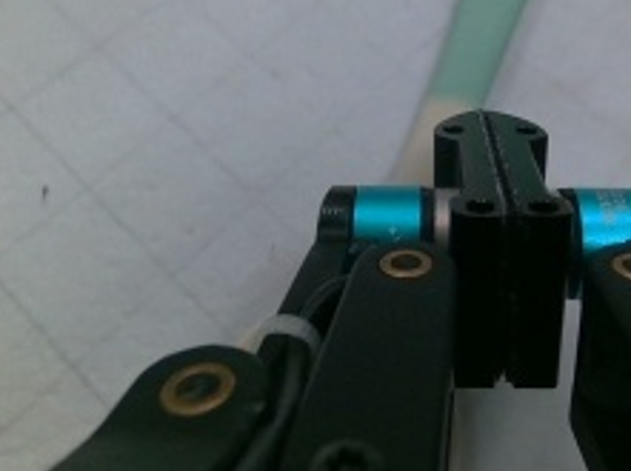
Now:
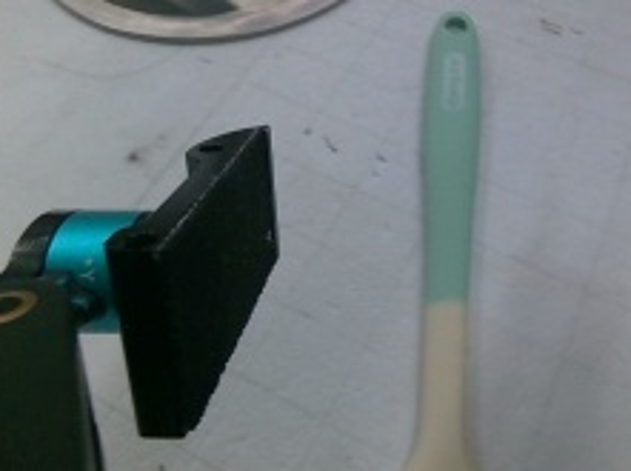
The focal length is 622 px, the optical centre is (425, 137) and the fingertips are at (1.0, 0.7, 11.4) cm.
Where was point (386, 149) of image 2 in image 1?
out of view
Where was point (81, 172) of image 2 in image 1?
out of view
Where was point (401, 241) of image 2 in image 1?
[419, 25]
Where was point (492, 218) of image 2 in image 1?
[542, 31]
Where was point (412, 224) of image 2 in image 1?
[439, 10]
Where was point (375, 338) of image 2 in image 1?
[351, 124]
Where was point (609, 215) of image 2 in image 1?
out of view
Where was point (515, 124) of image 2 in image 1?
out of view
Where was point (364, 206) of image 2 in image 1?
out of view
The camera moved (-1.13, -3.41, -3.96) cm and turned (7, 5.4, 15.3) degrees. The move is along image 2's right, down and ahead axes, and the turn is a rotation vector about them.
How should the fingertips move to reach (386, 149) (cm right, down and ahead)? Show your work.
Same point in image 1: out of view, so can't triangulate
Depth by eye ≈ 19.3 cm
Right of the camera = (x − centre x) × depth ÷ focal length = (386 − 425) × 19.3 ÷ 622 = -1.2 cm
Down from the camera = (y − centre y) × depth ÷ focal length = (149 − 137) × 19.3 ÷ 622 = 0.4 cm
Offset = (right, down, depth) − fingertips = (-1.2, 0.4, 19.3) − (1.0, 0.7, 11.4) = (-2.2, -0.3, 7.9) cm
If I closed now, would that point be between the fingertips? no
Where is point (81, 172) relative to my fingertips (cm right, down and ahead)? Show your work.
Same point in image 1: out of view, so can't triangulate
Depth by eye ≈ 18.3 cm
Right of the camera = (x − centre x) × depth ÷ focal length = (81 − 425) × 18.3 ÷ 622 = -10.1 cm
Down from the camera = (y − centre y) × depth ÷ focal length = (172 − 137) × 18.3 ÷ 622 = 1.0 cm
Offset = (right, down, depth) − fingertips = (-10.1, 1.0, 18.3) − (1.0, 0.7, 11.4) = (-11.1, 0.3, 6.9) cm
If I closed now, would that point be between the fingertips? no
